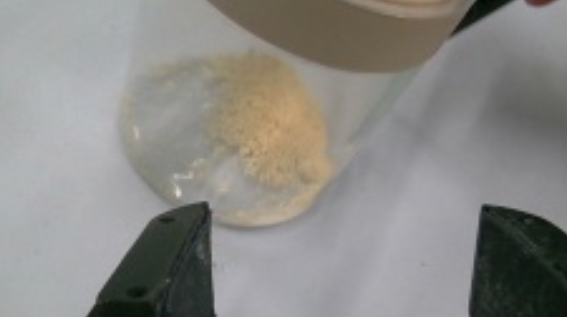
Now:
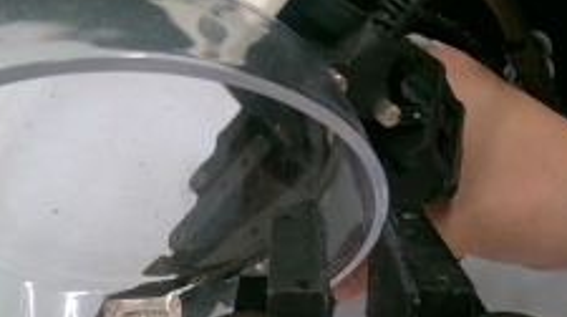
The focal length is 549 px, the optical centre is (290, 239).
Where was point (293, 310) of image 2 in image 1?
on the gripper
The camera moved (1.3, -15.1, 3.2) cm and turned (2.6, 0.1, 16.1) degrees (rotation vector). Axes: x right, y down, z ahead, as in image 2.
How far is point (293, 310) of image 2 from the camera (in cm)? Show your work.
Match in image 1: it moves with the camera, so can't triangulate
Estimated depth ≈ 8.1 cm
